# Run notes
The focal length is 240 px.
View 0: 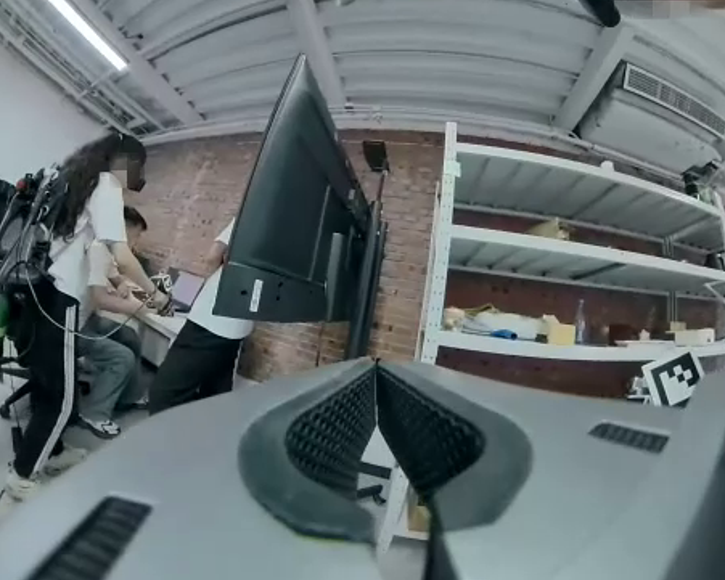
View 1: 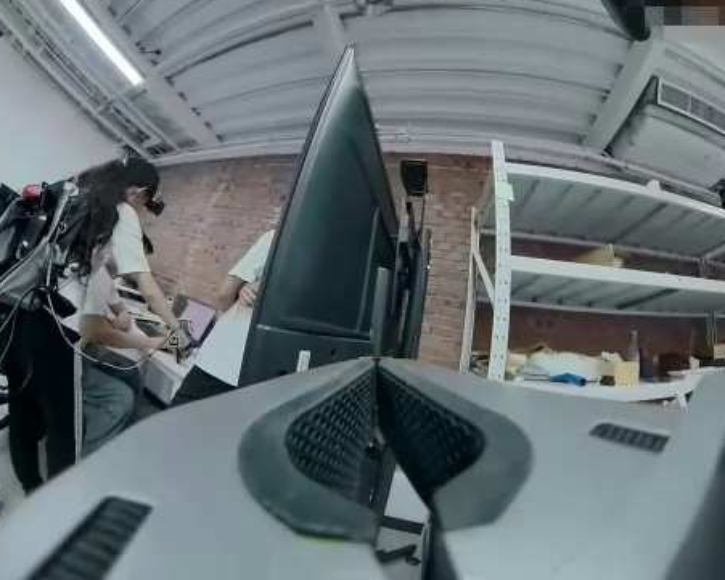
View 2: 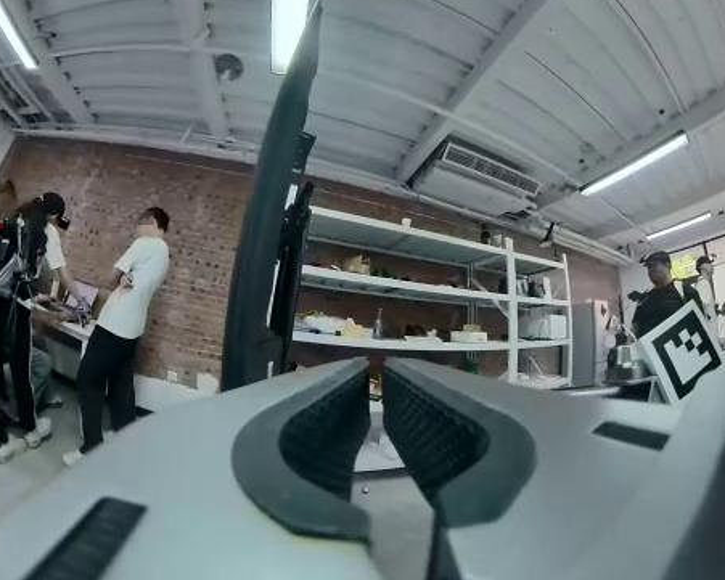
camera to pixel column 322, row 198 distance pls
7.5ft.

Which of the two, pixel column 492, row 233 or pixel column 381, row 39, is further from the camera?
Pixel column 492, row 233.

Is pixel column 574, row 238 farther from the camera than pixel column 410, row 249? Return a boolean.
True

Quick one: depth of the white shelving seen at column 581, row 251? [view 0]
2.6ft.

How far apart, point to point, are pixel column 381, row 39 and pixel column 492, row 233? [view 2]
6.4ft.

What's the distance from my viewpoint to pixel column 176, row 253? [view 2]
6.2ft.

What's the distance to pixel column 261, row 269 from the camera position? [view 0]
1.6ft.

